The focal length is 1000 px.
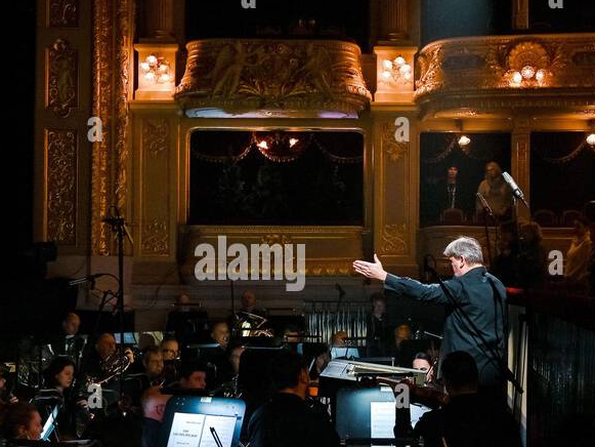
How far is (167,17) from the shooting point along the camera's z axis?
19895 mm

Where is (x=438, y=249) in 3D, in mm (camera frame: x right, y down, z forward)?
(2639, 503, 18865)

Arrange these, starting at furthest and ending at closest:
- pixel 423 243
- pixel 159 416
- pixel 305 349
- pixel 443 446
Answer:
pixel 423 243 → pixel 305 349 → pixel 159 416 → pixel 443 446

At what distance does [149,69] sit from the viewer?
19694mm

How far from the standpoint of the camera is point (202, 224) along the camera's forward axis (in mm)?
19930

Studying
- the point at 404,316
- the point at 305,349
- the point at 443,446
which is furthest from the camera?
the point at 404,316

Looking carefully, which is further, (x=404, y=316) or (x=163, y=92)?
(x=163, y=92)

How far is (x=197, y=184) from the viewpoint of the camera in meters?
20.3

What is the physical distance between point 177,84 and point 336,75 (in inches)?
122

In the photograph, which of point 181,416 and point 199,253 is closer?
point 181,416

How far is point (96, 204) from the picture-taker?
1896cm

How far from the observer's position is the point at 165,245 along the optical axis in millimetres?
19421

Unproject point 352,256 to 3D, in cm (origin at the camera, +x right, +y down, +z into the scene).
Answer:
(108, 66, 1965)

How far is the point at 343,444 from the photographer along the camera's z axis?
543 centimetres

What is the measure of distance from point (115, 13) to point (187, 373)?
12.1m

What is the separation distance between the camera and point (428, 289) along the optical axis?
6.97 m

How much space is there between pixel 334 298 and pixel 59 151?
599 cm

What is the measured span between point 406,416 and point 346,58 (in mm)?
13073

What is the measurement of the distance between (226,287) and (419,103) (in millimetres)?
5128

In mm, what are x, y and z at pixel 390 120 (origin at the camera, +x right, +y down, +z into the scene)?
(1819, -2000, 19974)

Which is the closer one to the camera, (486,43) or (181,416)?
(181,416)

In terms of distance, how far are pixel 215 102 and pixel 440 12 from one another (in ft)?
17.2

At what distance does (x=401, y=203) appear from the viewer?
19683 millimetres
